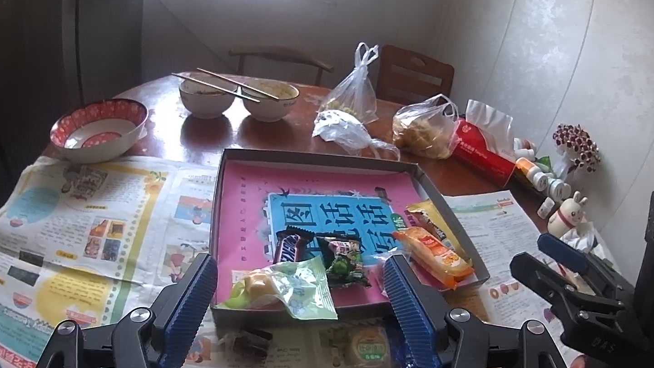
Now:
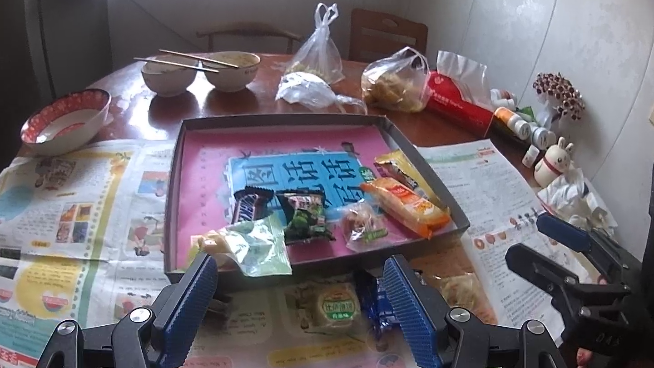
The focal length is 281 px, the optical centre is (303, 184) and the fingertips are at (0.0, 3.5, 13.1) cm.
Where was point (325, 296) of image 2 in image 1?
[359, 338]
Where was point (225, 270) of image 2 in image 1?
[270, 309]
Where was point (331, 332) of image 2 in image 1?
out of view
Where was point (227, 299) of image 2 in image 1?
[268, 336]
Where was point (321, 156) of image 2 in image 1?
[356, 200]
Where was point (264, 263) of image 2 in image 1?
[309, 306]
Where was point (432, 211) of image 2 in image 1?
[458, 263]
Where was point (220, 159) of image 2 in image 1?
[260, 194]
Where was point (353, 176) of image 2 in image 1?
[386, 222]
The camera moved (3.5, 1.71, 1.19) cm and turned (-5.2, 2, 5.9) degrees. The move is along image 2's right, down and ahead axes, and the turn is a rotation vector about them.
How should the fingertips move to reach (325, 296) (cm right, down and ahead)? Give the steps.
Match in image 1: (359, 338)
Lens distortion: too large to triangulate
Depth by eye ≈ 21.0 cm
Right of the camera ≈ 1.7 cm
Down from the camera ≈ 8.8 cm
Offset = (right, down, depth) − fingertips = (1.7, 8.8, 21.0) − (0.0, 3.5, 13.1) = (1.7, 5.3, 7.9) cm
Would closing now pinch that exact spot? no
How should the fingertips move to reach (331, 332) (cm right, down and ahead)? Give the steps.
Match in image 1: out of view, so can't triangulate
Depth by eye ≈ 19.7 cm
Right of the camera ≈ 2.2 cm
Down from the camera ≈ 11.5 cm
Offset = (right, down, depth) − fingertips = (2.2, 11.5, 19.7) − (0.0, 3.5, 13.1) = (2.2, 8.0, 6.6) cm
Would closing now pinch that exact spot? no
